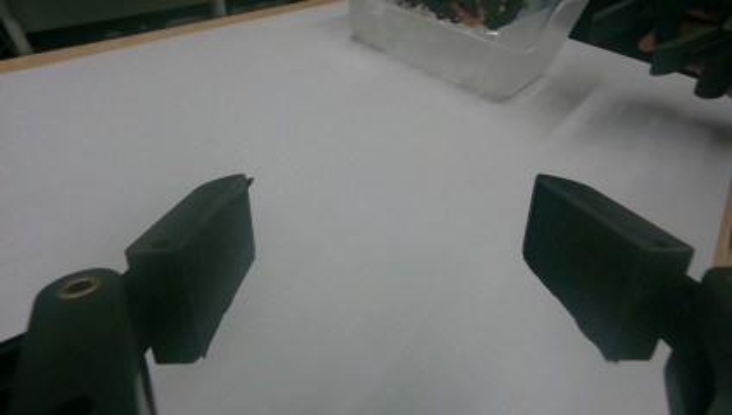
### Find the distance between the surface at x=451, y=185 and the camera.
[1] 27 centimeters
[2] 57 centimeters
1

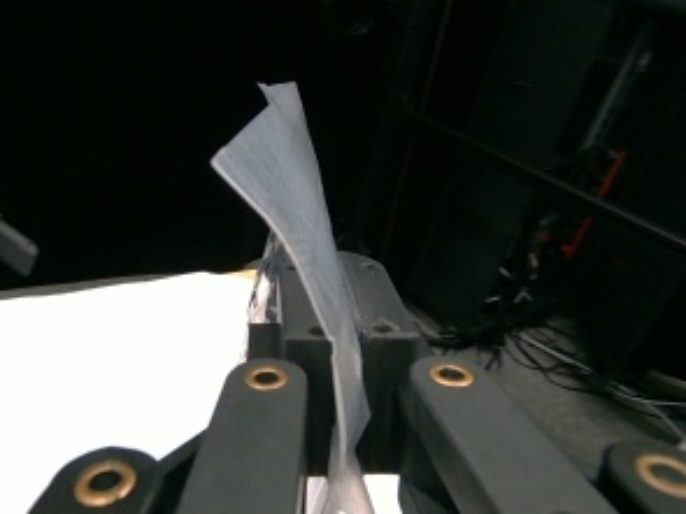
### Find the distance between the surface at x=440, y=389 and the camera.
[1] 7 centimeters
[2] 14 centimeters
1

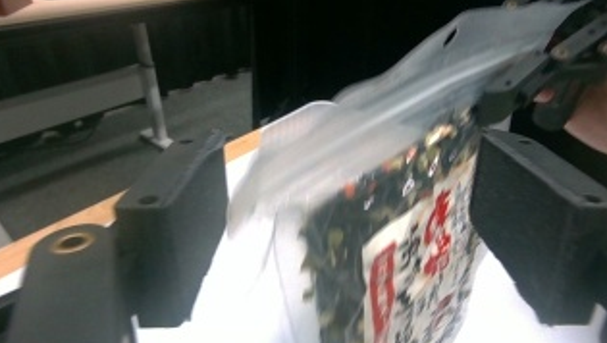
### Find the distance between the surface at x=110, y=56 and the camera.
[1] 421 centimeters
[2] 212 centimeters
2

